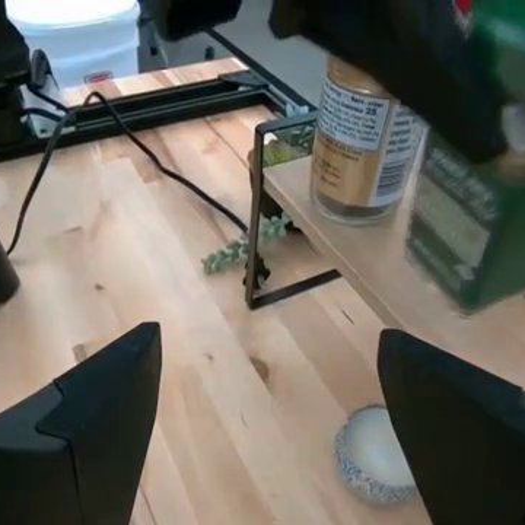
lateral move to align with the blue-labelled jar at x=365, y=131 - Right 2 inches
lateral and vertical fingertip move to the small round jar at x=372, y=446 - Right 3 inches, down 6 inches
forward gap from fingertips along the gripper's axis to the blue-labelled jar at x=365, y=131 - 6 inches
the small round jar at x=372, y=446 along-axis distance ahead of gripper - 6 inches
